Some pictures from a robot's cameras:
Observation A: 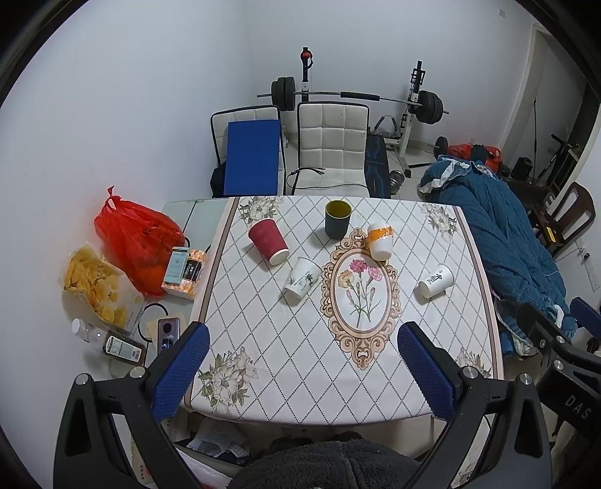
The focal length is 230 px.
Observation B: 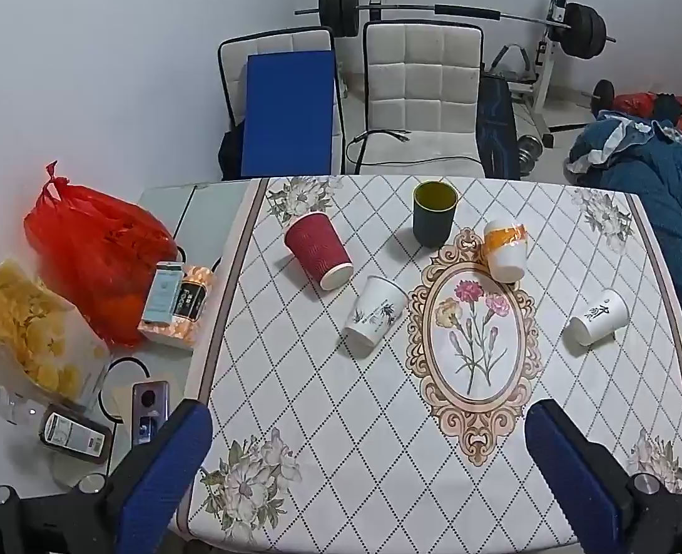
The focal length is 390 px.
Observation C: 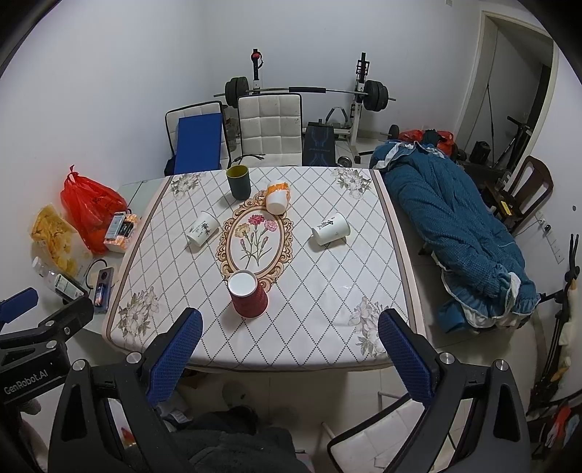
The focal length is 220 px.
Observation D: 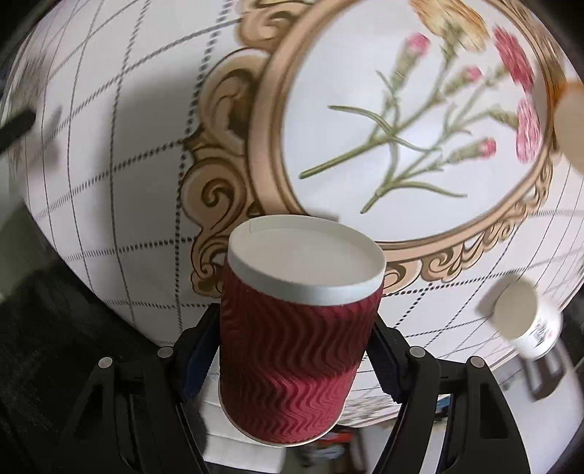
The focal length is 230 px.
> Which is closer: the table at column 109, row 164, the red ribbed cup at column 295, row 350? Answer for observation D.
the red ribbed cup
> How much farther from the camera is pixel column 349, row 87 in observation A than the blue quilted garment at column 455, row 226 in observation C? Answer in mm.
699mm
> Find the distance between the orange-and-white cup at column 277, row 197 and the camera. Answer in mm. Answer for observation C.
approx. 660mm
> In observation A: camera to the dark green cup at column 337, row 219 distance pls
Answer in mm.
approx. 607mm
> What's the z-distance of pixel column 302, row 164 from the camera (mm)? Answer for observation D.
approx. 91mm
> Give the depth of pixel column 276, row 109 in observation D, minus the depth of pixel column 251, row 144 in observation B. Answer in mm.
-1121mm
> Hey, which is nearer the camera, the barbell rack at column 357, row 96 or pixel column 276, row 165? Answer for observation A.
pixel column 276, row 165
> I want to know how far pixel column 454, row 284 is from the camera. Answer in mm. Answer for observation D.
approx. 124mm
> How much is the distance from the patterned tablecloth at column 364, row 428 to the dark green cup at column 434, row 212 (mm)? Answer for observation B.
approx. 346mm
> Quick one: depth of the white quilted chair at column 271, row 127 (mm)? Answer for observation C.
approx. 1312mm
